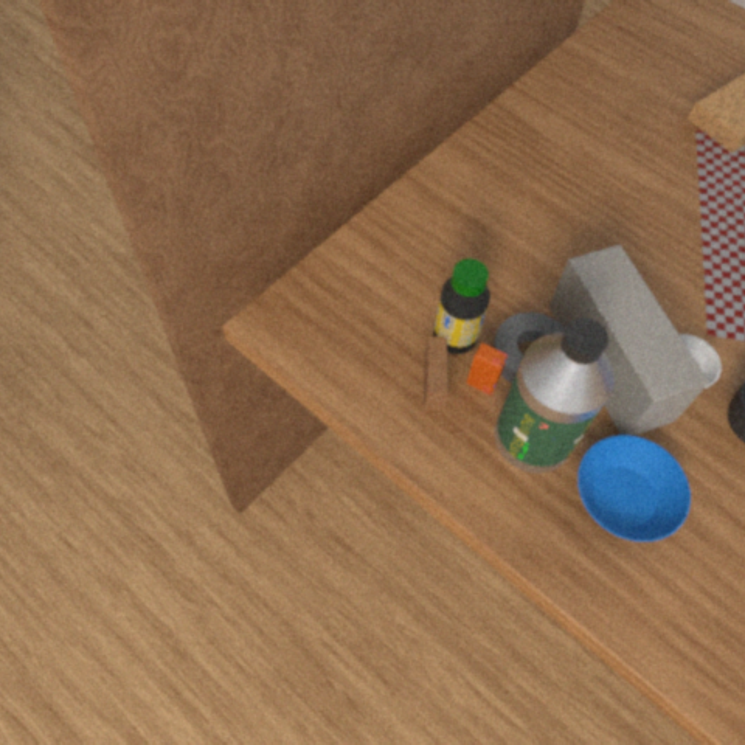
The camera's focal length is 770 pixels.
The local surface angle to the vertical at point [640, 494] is 90 degrees.
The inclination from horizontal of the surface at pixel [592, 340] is 0 degrees.
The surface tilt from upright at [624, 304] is 90 degrees.
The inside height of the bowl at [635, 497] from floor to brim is 2.3cm.
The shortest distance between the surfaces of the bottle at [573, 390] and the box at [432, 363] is 4.7cm.
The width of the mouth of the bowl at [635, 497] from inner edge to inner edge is 8.9cm.
